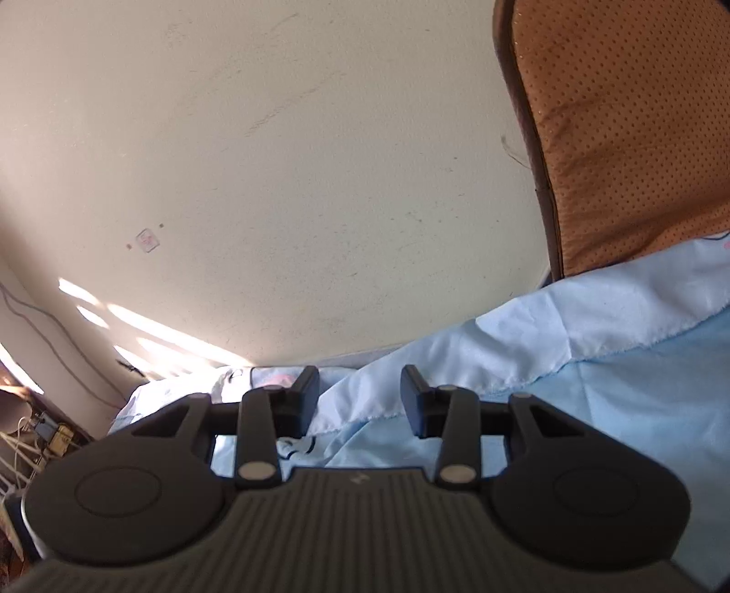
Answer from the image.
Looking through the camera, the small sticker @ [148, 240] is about 31.6cm away.
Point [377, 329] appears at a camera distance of 33.6cm.
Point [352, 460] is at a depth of 24.3cm.
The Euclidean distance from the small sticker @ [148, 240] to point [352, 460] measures 29.9cm.
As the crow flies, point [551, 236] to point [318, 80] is 19.7cm.
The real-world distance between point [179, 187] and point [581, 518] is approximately 32.7cm.
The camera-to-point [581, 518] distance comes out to 3.8cm.
